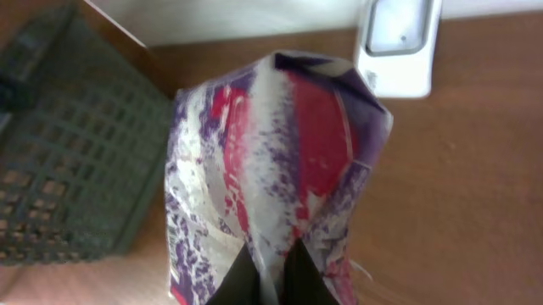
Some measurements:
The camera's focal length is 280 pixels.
| range offset the surface at 353,20 behind the surface at 464,124 | 14.3 centimeters. |
| the surface at 413,223 or the surface at 47,152 farther away | The surface at 47,152. |
| range to the surface at 415,225 | 31.2 centimeters. |
| viewer distance to the surface at 310,27 | 52.9 centimeters. |
| the surface at 150,202 distance from lens | 56.1 centimeters. |
| d(the surface at 464,124, the surface at 150,202) | 54.8 centimeters. |
